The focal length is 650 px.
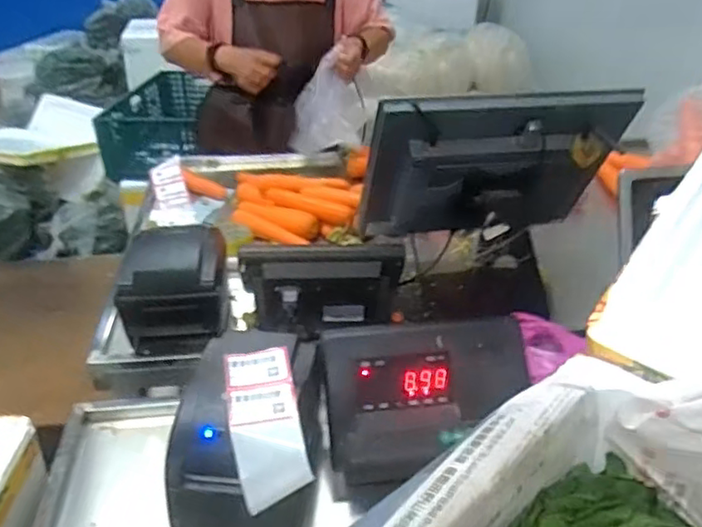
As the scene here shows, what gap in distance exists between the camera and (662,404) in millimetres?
464

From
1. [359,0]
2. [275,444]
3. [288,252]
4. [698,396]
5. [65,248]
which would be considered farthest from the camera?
[65,248]

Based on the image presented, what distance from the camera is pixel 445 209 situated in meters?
1.091

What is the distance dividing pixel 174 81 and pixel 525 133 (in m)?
2.071

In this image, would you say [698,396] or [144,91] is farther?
[144,91]

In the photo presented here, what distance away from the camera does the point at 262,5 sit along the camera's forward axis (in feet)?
5.061

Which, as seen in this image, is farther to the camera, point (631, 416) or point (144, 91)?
point (144, 91)

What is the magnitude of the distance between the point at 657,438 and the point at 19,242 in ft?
8.020

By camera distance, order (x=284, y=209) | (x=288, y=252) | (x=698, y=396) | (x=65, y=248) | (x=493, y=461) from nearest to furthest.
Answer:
(x=493, y=461) < (x=698, y=396) < (x=288, y=252) < (x=284, y=209) < (x=65, y=248)

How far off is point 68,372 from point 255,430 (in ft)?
2.409

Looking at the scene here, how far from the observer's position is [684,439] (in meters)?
0.459

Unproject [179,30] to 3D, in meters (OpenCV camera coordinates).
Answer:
(-0.402, -0.548, 1.513)

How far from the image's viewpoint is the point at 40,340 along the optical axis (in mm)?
1298

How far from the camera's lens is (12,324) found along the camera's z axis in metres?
1.323

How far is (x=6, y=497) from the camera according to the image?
681mm

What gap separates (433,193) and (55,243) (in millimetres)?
1923

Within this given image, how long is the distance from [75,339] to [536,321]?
2.927ft

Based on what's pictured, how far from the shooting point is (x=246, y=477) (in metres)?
0.655

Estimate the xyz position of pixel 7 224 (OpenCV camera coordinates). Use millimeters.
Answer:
(-1273, -143, 2375)

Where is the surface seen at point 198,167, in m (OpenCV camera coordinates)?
(-0.377, -0.238, 1.599)

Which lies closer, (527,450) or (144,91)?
(527,450)

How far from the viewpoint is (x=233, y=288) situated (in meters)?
1.148

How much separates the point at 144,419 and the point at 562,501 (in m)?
0.651
